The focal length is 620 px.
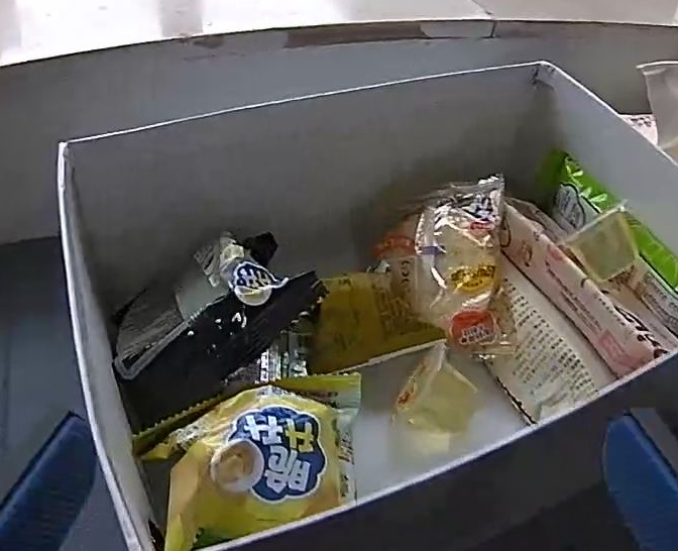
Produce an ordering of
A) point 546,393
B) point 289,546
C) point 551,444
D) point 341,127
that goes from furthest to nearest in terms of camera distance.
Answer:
point 341,127
point 546,393
point 551,444
point 289,546

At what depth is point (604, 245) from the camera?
30.4 centimetres

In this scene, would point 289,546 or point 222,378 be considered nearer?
point 289,546

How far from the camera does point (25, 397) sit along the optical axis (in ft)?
1.010

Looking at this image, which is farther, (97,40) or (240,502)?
(97,40)

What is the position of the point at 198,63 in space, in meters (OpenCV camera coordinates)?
(-0.084, -0.124, 0.344)

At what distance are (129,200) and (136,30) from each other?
11.5 cm

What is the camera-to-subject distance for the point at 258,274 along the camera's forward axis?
10.75 inches

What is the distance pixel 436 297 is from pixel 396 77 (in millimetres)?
156

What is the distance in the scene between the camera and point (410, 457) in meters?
0.296

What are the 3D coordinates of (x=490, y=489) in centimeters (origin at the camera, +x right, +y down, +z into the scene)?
(5.1, 7.4, 19.9)

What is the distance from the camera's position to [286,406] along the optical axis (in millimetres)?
228

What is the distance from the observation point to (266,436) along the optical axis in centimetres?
21.2

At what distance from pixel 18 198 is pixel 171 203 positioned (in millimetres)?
136

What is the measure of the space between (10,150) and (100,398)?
0.227 meters

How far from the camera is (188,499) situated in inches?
7.78

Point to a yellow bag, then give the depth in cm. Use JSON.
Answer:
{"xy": [255, 468], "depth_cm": 20.6}

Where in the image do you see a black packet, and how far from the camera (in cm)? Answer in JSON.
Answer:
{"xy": [203, 323], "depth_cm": 26.5}

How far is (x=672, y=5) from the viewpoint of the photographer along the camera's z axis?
46.1cm
